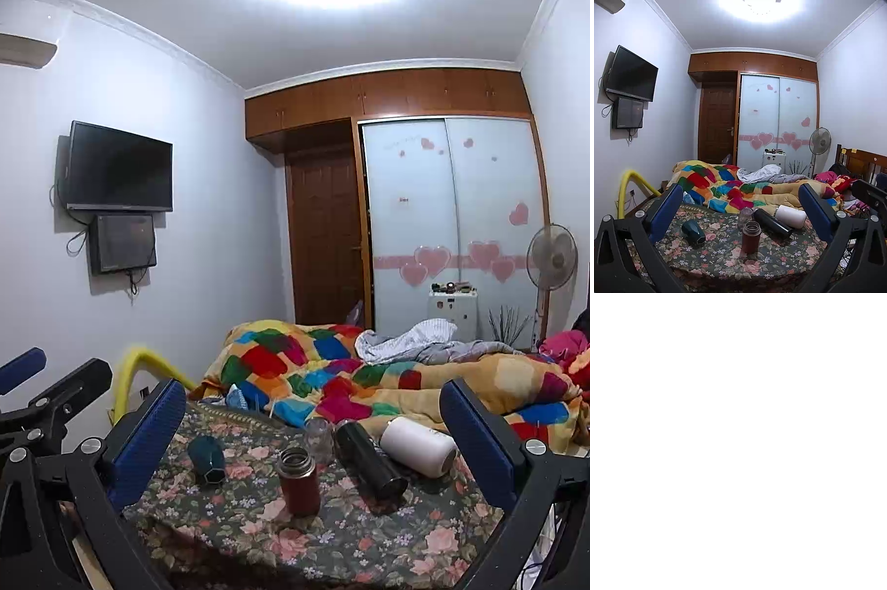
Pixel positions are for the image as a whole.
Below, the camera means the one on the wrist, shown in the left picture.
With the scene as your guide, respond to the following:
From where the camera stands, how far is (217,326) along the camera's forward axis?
7.343ft

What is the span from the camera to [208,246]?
2.154 metres

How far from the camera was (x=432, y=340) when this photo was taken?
1.112m

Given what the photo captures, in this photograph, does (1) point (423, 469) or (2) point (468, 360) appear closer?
(1) point (423, 469)

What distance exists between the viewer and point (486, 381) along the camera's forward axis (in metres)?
0.727

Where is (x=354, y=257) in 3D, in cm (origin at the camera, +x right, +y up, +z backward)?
(60.2, 38.1, -302.4)

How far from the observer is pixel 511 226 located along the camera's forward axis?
1.857 metres

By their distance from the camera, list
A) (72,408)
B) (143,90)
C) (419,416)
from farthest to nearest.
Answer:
(143,90), (419,416), (72,408)

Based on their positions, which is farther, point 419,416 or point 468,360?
point 468,360

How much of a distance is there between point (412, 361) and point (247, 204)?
7.011 ft

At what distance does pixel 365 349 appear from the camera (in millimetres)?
1287

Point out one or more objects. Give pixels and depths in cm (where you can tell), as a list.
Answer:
- dark red cup (299, 481): 38.6 cm
- teal cup (207, 460): 50.2 cm
- white flask (418, 444): 45.1 cm
- small clear glass (319, 434)
- black flask (370, 459): 46.0 cm

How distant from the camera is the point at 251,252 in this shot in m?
2.734

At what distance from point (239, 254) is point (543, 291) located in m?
2.409

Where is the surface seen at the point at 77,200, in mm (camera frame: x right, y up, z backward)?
(-1003, 433, -1079)

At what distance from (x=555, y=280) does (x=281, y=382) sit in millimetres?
1759

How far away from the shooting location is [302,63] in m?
1.989

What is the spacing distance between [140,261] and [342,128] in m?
2.068
